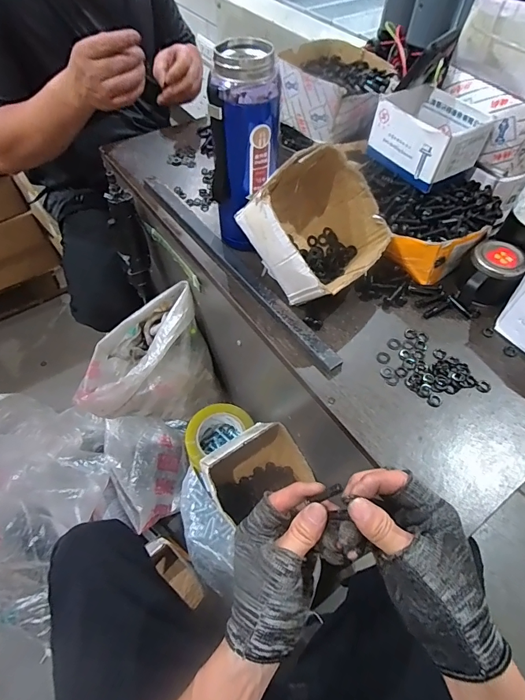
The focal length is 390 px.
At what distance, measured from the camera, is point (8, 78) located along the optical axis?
71.1 cm

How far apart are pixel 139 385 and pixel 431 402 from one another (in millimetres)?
464

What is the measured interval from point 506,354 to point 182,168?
0.575 metres

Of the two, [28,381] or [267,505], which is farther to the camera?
[28,381]

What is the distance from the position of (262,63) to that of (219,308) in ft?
1.133

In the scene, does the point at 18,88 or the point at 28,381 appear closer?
the point at 18,88

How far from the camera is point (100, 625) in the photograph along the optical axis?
476 mm

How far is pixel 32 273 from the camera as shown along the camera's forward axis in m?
1.192

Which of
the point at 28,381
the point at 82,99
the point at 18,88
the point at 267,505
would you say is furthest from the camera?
the point at 28,381

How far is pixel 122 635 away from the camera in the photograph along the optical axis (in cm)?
47.8

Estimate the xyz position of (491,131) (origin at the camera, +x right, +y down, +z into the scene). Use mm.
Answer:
(275, -263, 465)

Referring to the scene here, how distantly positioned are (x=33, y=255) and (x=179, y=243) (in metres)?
0.811

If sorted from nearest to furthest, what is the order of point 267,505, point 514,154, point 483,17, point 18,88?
point 267,505
point 483,17
point 514,154
point 18,88

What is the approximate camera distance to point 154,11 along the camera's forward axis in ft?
2.752

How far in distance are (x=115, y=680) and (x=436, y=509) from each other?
43.4 cm

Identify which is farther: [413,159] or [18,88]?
[18,88]

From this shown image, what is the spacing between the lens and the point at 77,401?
0.691 metres

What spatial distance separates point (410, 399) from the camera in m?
0.413

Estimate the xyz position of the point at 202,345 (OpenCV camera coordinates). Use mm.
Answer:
(-110, -8, 703)

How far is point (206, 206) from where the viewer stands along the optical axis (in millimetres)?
607

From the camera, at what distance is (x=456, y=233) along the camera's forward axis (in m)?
0.456

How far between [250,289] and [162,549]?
67.0 cm

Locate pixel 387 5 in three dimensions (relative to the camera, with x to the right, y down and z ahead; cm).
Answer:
(22.5, -61.9, 69.4)
